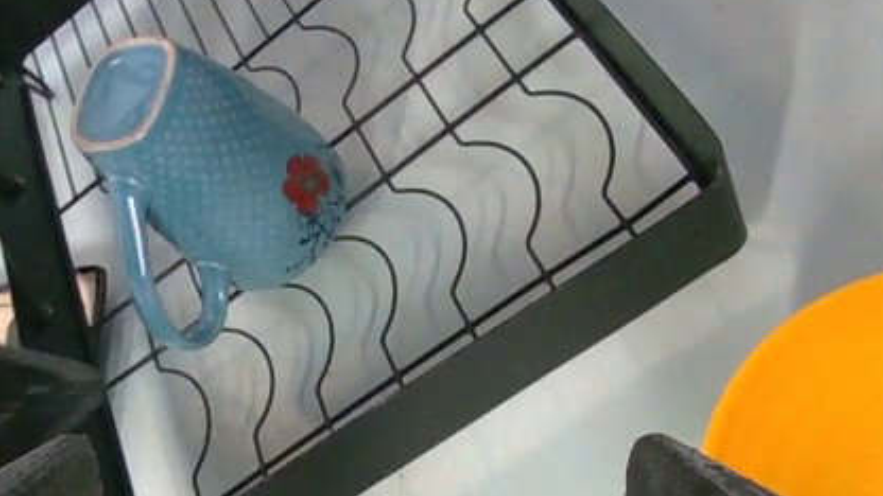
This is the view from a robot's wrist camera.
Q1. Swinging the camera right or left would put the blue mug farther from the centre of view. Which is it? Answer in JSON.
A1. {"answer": "right"}

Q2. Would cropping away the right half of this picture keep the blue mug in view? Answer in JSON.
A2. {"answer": "yes"}

